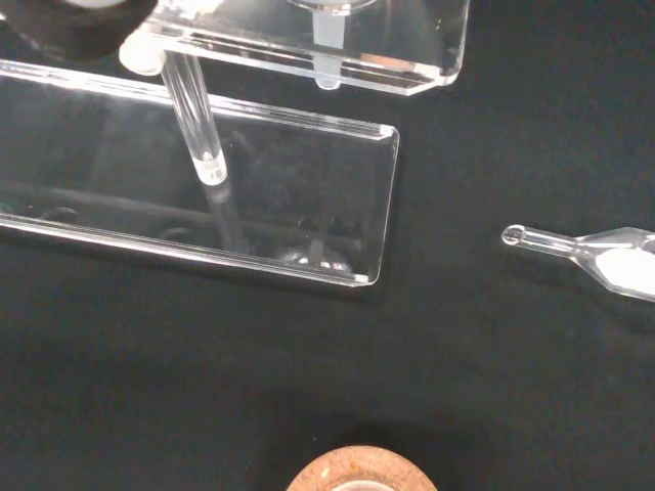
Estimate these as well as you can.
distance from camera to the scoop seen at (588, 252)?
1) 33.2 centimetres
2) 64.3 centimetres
1)
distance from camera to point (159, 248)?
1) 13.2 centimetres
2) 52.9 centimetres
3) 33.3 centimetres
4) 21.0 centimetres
3)
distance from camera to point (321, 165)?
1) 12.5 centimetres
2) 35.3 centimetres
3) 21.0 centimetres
2)
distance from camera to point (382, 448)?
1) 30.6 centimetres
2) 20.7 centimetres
1)
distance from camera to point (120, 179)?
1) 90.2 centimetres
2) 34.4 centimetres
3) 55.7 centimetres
2)
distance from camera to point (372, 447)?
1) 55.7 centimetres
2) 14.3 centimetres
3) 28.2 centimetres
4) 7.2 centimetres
3)
